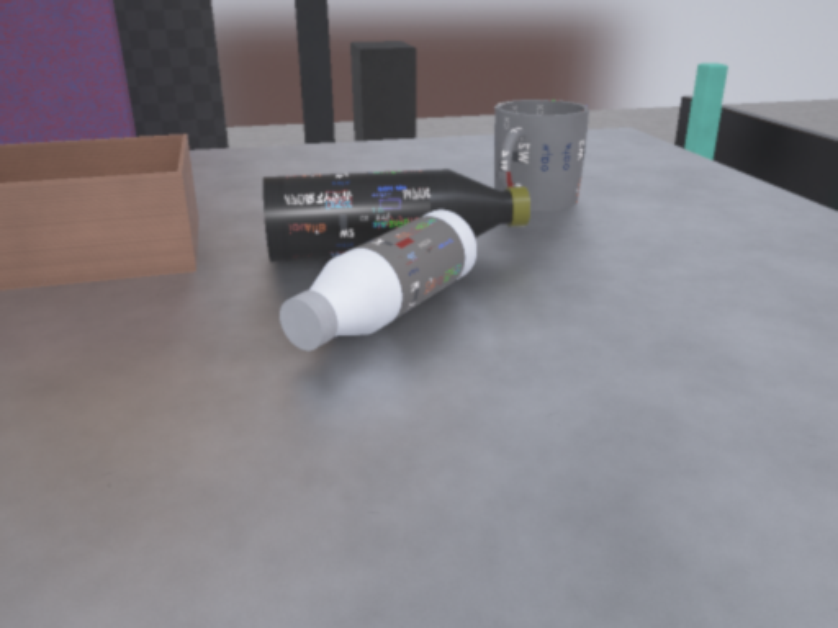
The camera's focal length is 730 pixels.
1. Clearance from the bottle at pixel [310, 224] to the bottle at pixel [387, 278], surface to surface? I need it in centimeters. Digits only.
1
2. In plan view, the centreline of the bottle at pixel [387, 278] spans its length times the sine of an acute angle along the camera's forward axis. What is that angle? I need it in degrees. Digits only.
56
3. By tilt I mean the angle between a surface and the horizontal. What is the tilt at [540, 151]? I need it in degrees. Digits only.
89
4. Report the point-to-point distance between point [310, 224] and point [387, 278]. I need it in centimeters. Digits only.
12
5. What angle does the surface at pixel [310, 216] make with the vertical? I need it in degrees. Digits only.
19
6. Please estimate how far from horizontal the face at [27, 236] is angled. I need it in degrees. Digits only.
90
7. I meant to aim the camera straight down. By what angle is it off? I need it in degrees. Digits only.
64
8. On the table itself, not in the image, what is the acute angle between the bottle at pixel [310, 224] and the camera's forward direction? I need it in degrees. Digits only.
81
